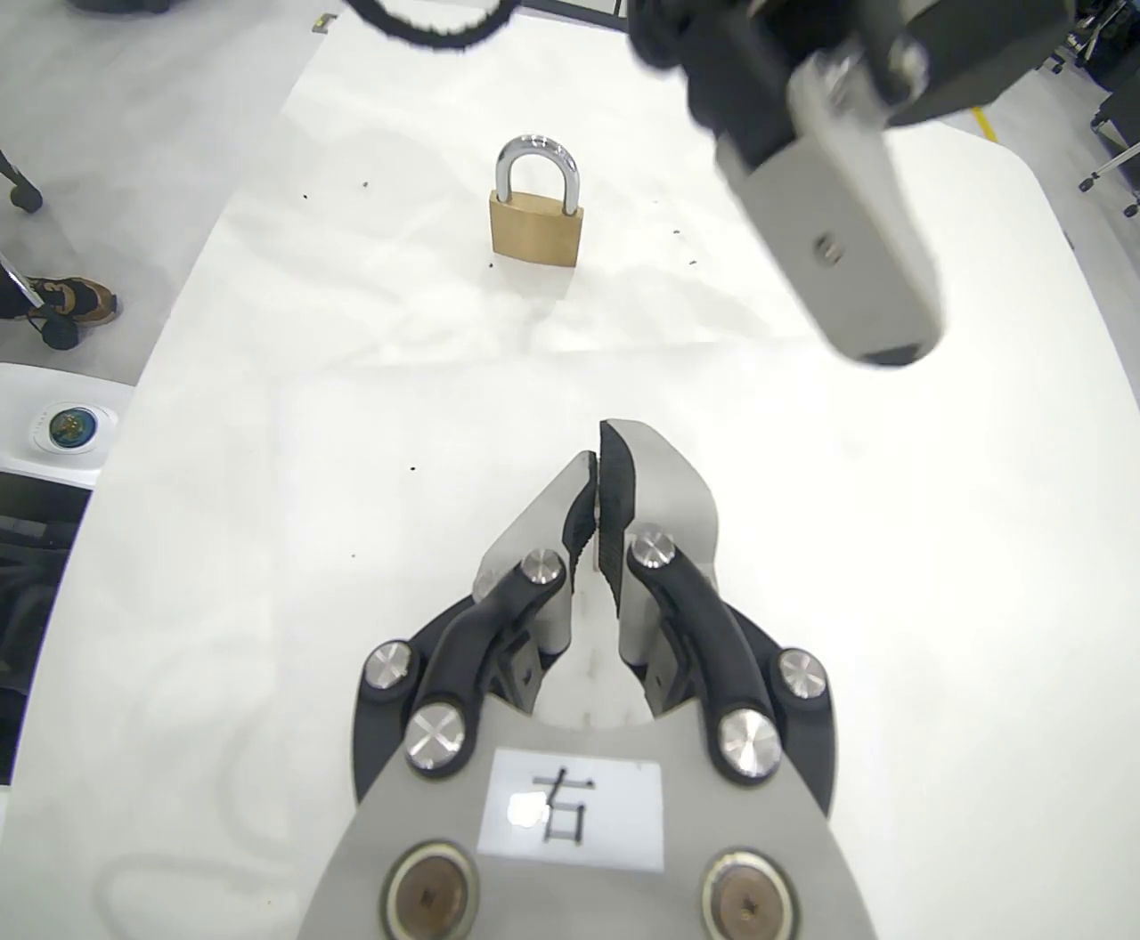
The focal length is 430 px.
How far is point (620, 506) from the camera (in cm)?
10.0
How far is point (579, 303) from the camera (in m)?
0.22
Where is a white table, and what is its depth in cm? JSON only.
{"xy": [268, 464], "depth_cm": 17.0}
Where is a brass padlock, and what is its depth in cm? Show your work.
Position in the image: (536, 226)
Opposite edges: (528, 262), (546, 137)
Apparent size = √((546 - 528)² + (262 - 137)²) = 126 px
Real size ≈ 5.7 cm
Distance from the camera = focal length · real size / apparent size = 430 · 5.7 / 126 = 19.5 cm
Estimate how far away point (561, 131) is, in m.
0.27
